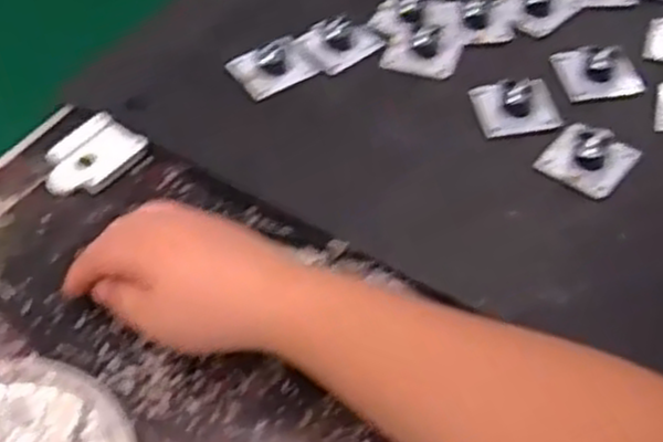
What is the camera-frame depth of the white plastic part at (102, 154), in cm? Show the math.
Opposite edges: (49, 192), (127, 128)
True span across the view ≈ 6.0 cm
Span in the image = √((127 − 49)² + (192 − 128)²) = 101 px
Focal length ≈ 850 px
Depth = focal length × true span / span in the image = 850 × 6.0 / 101 = 50.5 cm
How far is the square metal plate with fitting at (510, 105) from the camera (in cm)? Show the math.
Opposite edges: (476, 117), (553, 100)
True span across the view ≈ 4.8 cm
Span in the image = √((553 − 476)² + (117 − 100)²) = 79 px
Depth = focal length × true span / span in the image = 850 × 4.8 / 79 = 51.6 cm
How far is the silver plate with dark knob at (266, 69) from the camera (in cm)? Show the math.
Opposite edges: (238, 84), (305, 52)
True span across the view ≈ 4.8 cm
Span in the image = √((305 − 238)² + (84 − 52)²) = 74 px
Depth = focal length × true span / span in the image = 850 × 4.8 / 74 = 55.1 cm
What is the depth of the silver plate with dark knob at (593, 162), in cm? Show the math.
Opposite edges: (555, 138), (621, 183)
True span across the view ≈ 4.6 cm
Span in the image = √((621 − 555)² + (183 − 138)²) = 80 px
Depth = focal length × true span / span in the image = 850 × 4.6 / 80 = 48.9 cm
